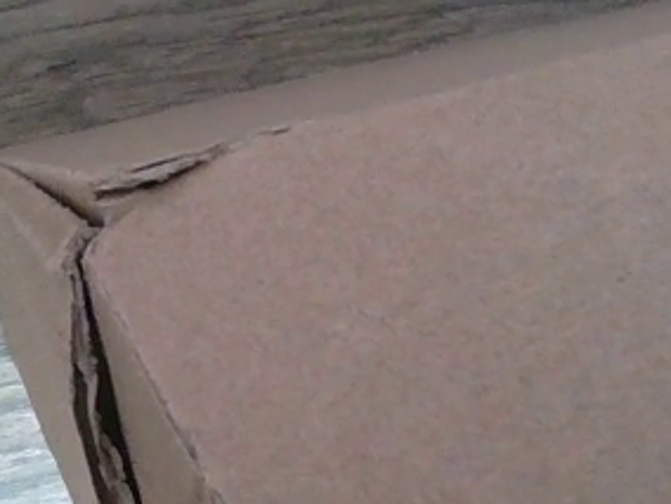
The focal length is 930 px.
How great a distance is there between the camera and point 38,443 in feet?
0.863

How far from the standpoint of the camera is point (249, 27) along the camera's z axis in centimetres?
27.5

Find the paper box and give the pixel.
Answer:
(532, 431)

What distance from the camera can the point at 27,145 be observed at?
239 mm

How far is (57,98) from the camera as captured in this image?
0.832 ft
